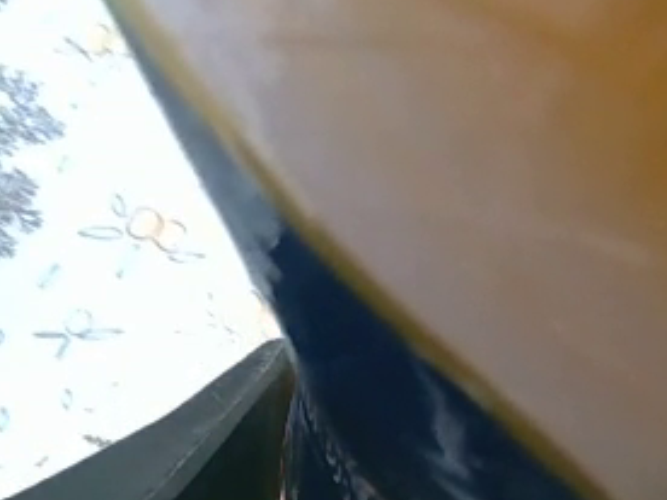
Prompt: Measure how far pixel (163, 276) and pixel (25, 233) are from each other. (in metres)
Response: Roughly 0.038 m.

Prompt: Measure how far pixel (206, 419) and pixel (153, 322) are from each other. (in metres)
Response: Roughly 0.148 m.

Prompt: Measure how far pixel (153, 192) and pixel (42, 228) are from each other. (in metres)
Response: Roughly 0.030 m.

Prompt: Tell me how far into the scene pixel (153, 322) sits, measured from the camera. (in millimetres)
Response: Roughly 257 mm.

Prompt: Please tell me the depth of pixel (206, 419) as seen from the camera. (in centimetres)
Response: Roughly 11.3 cm.

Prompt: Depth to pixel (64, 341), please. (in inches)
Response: Roughly 10.0 in.

